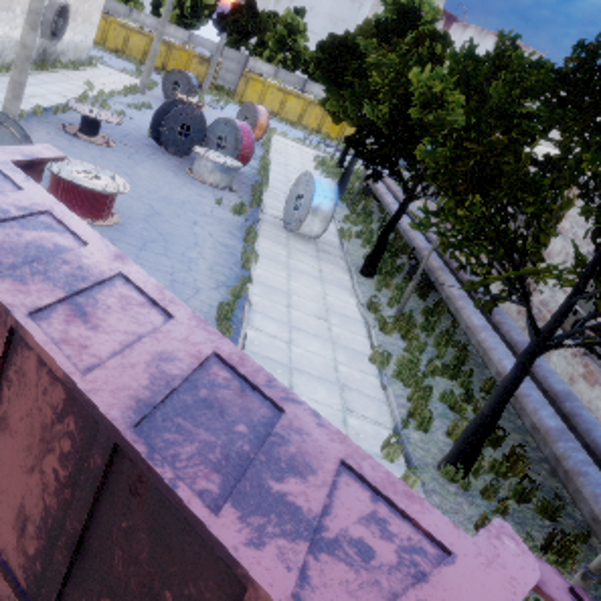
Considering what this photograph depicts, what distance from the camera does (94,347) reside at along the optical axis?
3.87 meters

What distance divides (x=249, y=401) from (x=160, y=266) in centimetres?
1057

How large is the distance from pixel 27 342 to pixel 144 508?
1.29 meters

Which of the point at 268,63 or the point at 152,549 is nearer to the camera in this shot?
the point at 152,549

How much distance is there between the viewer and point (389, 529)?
353 cm

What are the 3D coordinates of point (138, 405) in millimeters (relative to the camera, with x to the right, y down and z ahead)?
(-900, 573, 3468)

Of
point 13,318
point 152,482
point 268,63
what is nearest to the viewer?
point 152,482

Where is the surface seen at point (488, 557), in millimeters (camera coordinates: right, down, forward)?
(977, 1370, 3637)

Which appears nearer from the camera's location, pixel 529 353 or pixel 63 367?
pixel 63 367

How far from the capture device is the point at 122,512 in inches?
129

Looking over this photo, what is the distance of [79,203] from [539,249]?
383 inches

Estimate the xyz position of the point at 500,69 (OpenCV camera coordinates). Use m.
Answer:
(5.28, -6.26, 18.19)

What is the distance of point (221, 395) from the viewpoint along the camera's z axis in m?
4.01

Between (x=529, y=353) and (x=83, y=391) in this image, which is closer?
(x=83, y=391)

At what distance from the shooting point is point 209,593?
2.95 metres

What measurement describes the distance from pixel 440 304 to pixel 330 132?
38.7 metres

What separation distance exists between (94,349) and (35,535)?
3.84ft

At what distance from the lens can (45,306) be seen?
401 centimetres

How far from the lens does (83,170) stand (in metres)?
15.3

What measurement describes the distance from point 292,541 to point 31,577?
1.86m

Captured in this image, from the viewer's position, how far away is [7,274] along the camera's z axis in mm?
4152

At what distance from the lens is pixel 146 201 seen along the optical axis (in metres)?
18.2

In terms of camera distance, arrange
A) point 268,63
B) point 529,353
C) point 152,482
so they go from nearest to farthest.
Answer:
point 152,482
point 529,353
point 268,63
